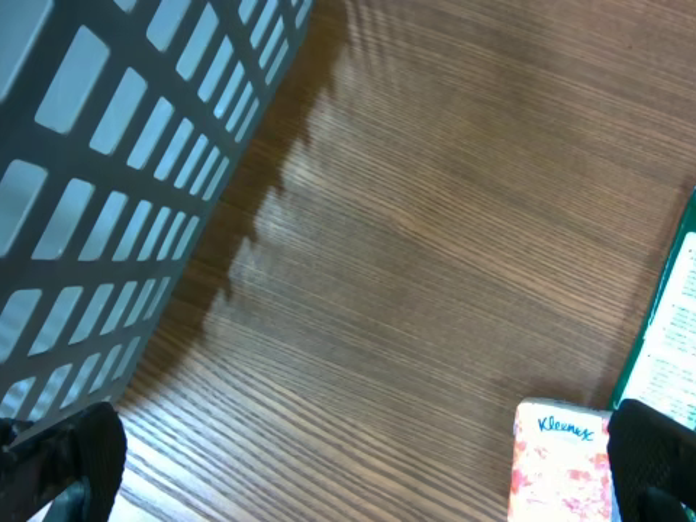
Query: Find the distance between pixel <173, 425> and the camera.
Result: ~308 mm
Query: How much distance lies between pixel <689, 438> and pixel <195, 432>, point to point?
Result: ~293 mm
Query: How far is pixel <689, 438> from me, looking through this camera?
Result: ~70 mm
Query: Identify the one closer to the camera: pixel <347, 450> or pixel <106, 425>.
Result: pixel <106, 425>
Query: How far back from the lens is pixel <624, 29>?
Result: ~296 mm
